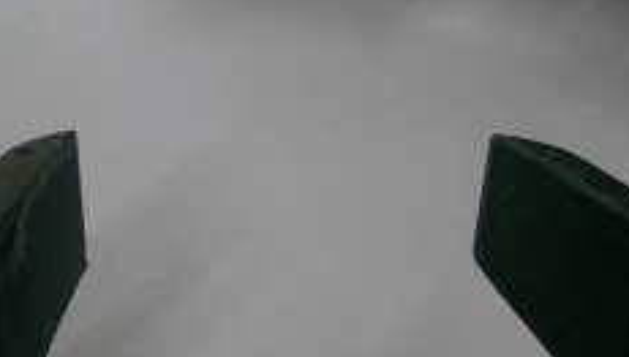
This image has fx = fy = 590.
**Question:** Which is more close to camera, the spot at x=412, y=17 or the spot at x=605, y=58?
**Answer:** spot at x=412, y=17

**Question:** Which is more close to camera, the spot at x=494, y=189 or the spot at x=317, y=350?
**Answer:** spot at x=494, y=189

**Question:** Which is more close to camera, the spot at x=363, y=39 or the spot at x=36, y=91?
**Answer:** spot at x=36, y=91

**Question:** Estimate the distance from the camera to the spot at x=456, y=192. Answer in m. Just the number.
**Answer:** 0.228

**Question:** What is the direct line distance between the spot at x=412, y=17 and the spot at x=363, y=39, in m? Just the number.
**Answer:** 0.037

